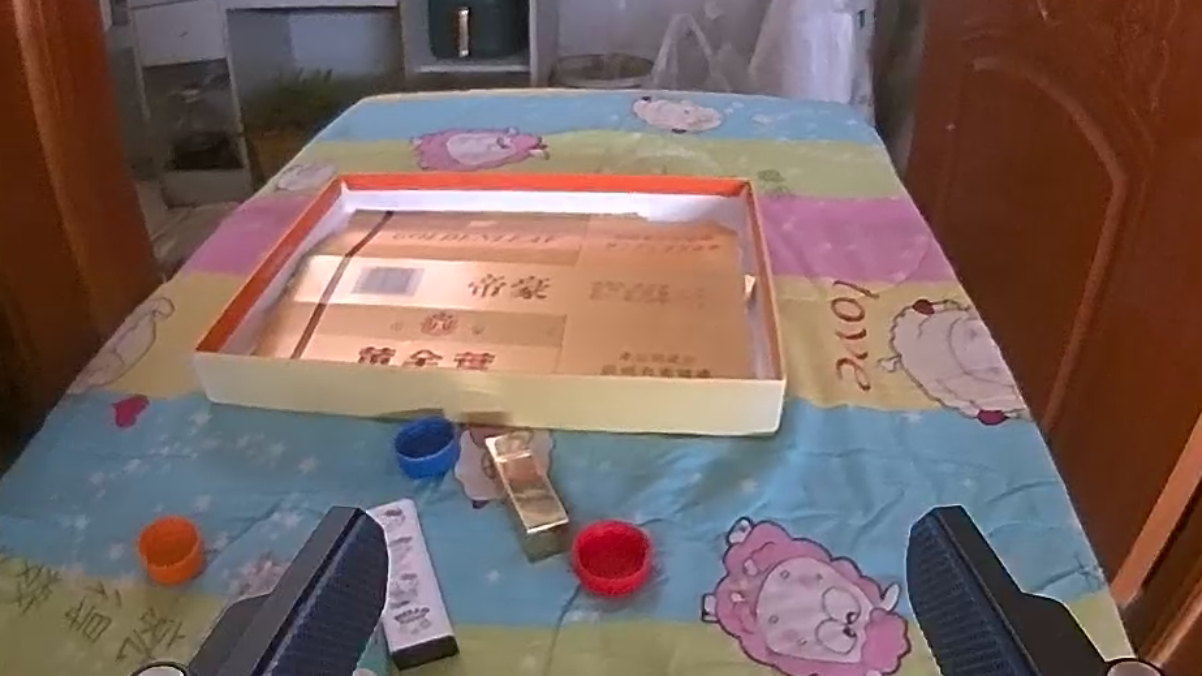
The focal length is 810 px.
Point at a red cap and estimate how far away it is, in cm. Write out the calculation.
Position in the image: (611, 558)
Endpoints: (569, 560), (654, 560)
Apparent size = 654 - 569 = 85 px
True size ≈ 3.3 cm
Distance = focal length * true size / apparent size = 810 * 3.3 / 85 = 31.4 cm
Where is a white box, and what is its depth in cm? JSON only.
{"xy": [417, 582], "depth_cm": 28.6}
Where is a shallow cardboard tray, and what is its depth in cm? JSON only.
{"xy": [485, 407], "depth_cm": 37.4}
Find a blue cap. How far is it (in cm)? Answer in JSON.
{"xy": [425, 448], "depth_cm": 36.0}
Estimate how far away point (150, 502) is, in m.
0.318
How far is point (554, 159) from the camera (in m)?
0.672
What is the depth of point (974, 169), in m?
1.046
